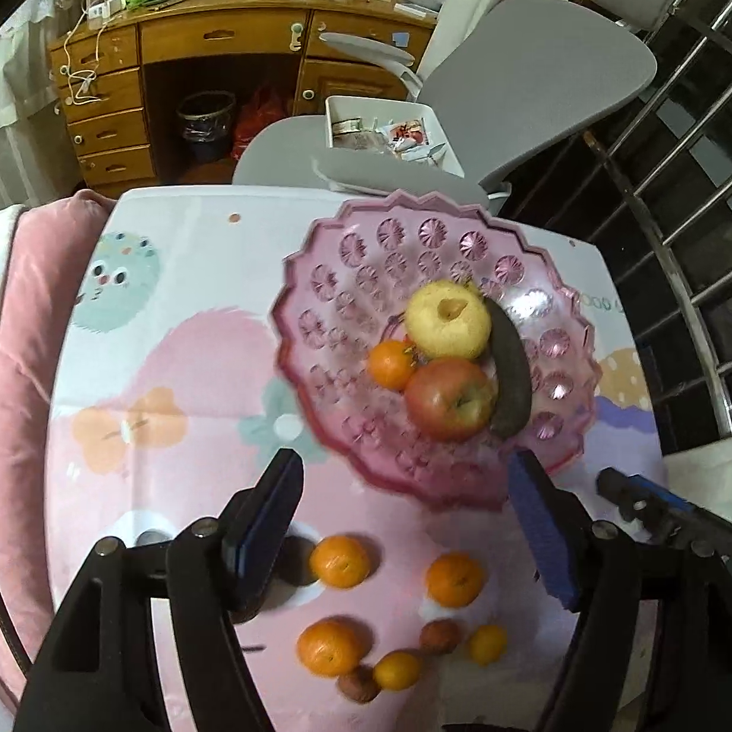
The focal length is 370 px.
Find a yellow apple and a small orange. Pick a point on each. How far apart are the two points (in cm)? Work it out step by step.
Yellow apple: pixel (447, 317), depth ≈ 28.6 cm
Small orange: pixel (453, 577), depth ≈ 22.7 cm
Gap in the image plane ≈ 18.9 cm
Depth gap = 28.6 - 22.7 = 5.9 cm
Straight-line distance = √(gap in the image plane² + depth gap²) = √(18.9² + 5.9²) = 19.8 cm
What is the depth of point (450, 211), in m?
0.327
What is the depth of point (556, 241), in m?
0.464
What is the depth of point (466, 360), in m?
0.282
